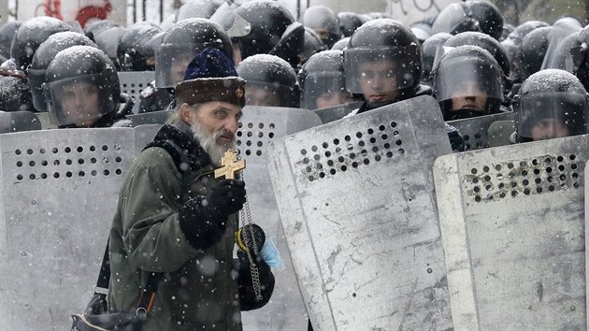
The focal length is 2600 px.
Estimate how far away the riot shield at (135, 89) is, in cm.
2067.2
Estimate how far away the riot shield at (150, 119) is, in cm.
1521.9
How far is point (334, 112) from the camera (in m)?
15.285
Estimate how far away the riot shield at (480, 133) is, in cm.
1434.4
